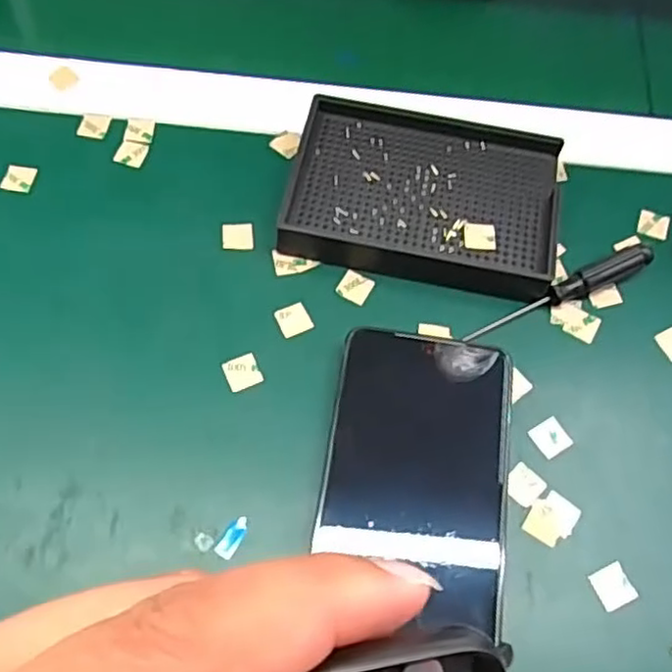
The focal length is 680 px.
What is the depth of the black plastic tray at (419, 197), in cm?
35.5
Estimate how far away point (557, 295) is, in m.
0.33
